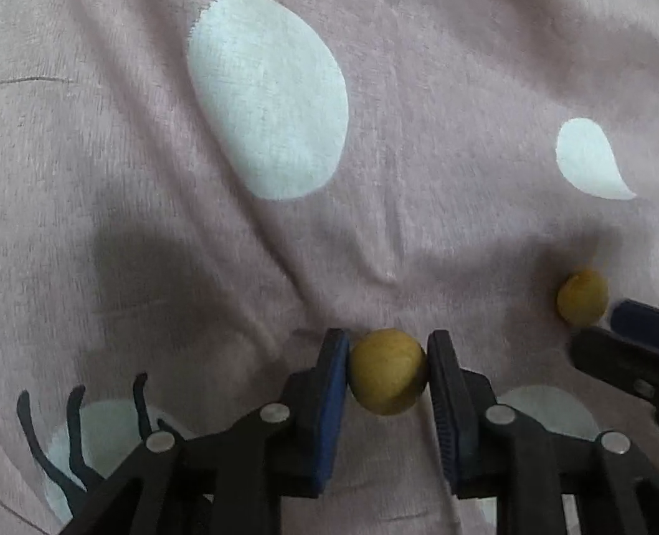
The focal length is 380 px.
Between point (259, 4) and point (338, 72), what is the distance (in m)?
0.040

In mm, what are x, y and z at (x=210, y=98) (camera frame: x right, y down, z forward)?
(-39, -52, 108)

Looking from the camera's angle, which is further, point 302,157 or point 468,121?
point 468,121

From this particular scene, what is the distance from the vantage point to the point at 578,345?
11.9cm

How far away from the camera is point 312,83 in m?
0.123

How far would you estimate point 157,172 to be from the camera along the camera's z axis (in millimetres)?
109

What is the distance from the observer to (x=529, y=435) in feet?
0.217

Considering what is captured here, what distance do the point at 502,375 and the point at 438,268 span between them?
5.7cm

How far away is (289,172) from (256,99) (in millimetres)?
26

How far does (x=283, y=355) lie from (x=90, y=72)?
0.118 meters

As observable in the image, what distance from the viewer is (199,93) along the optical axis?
0.107 m

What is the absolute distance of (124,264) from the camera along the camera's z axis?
0.107 meters

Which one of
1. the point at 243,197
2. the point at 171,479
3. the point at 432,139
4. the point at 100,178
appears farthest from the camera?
the point at 432,139

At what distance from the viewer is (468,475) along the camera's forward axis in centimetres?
6.4

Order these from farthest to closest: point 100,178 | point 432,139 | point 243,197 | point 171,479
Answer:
point 432,139 > point 243,197 > point 100,178 > point 171,479

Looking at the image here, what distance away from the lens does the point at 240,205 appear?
123 mm

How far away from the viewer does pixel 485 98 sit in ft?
0.537

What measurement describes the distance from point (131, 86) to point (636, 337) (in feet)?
0.722

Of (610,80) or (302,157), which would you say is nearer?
(302,157)

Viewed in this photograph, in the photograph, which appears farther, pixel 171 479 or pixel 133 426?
pixel 133 426

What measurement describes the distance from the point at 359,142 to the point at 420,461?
0.409ft

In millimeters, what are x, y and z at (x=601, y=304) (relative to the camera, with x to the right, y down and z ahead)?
(125, 20, 145)

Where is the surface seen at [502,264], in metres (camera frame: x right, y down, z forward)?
(0.075, -0.001, 0.154)
